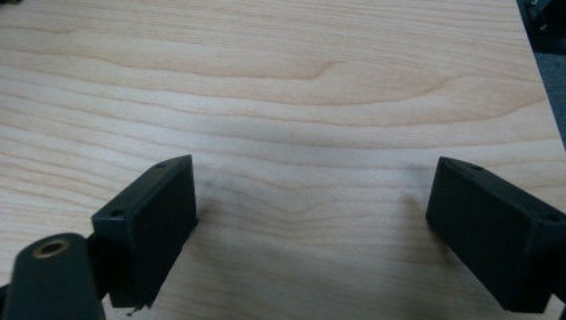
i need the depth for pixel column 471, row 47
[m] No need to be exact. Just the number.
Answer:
0.14
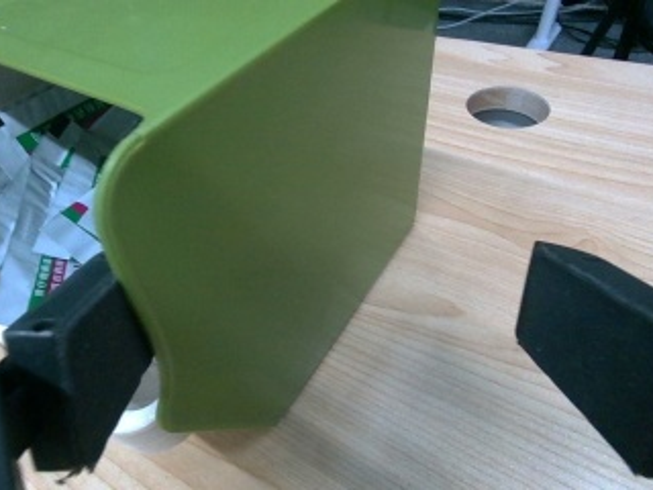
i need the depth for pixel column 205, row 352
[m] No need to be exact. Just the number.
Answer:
0.10
